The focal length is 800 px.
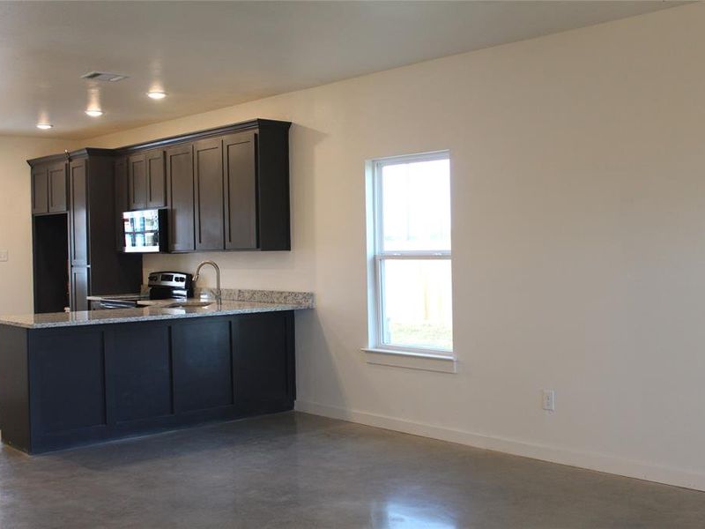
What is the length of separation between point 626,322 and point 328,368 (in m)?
2.57

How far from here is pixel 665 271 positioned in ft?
14.4

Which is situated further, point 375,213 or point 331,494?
point 375,213

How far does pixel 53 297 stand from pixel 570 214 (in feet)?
21.0

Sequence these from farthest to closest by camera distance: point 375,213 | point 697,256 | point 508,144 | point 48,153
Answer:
point 48,153 > point 375,213 > point 508,144 > point 697,256

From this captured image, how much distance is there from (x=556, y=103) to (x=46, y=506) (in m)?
3.67

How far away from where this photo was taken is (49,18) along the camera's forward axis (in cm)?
439

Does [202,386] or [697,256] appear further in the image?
[202,386]

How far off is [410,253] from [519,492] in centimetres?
207

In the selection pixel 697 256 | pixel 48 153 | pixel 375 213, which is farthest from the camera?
pixel 48 153

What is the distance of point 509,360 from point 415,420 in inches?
37.4

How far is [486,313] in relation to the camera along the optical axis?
17.2 feet

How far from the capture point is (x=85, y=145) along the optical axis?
30.2ft

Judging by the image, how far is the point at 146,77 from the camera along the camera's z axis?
19.1 feet

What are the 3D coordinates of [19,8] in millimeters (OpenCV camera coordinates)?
(-1733, -1334, 4188)

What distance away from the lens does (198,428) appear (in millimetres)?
5998

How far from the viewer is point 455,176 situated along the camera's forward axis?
17.6 feet

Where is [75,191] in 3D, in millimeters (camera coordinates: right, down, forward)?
(-2814, -738, 8158)

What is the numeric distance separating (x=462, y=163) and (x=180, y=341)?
2.44m

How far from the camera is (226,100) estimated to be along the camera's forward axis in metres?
6.82

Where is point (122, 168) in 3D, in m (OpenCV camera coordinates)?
(-2.28, -0.95, 7.98)

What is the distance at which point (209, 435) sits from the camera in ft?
18.9

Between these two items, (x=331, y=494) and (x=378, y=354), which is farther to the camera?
(x=378, y=354)
